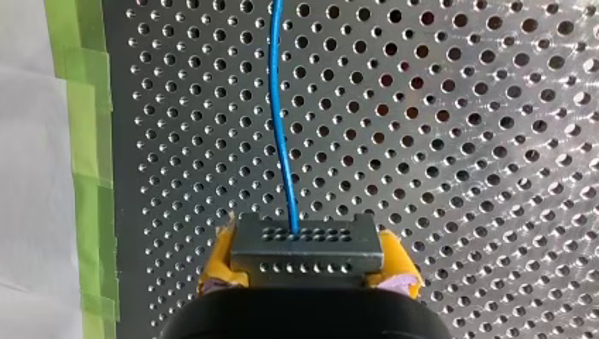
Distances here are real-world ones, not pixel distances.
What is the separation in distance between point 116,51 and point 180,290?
0.213 metres

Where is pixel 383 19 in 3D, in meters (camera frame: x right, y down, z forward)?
(0.053, -0.105, 0.275)

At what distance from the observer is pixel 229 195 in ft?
1.138

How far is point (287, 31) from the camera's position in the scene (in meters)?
0.292

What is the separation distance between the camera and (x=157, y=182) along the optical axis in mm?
360

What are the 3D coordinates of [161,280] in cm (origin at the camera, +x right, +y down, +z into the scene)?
(-13.1, 9.3, 40.0)

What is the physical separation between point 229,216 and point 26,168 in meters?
0.202

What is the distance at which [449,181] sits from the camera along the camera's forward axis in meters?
0.302

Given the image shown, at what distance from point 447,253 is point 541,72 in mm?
141

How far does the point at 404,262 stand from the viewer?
0.383 feet

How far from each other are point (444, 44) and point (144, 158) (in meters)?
0.245

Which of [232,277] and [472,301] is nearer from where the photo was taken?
[232,277]

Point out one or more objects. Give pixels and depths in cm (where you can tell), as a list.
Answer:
- small grey connector (307,239): 11.8 cm
- thin blue cable (279,120)

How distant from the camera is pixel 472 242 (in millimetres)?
313

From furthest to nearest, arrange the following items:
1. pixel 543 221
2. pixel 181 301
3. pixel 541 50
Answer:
pixel 181 301 → pixel 543 221 → pixel 541 50

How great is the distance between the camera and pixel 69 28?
33.0 cm

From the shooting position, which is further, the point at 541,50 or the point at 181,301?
the point at 181,301

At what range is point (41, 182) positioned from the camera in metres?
0.393
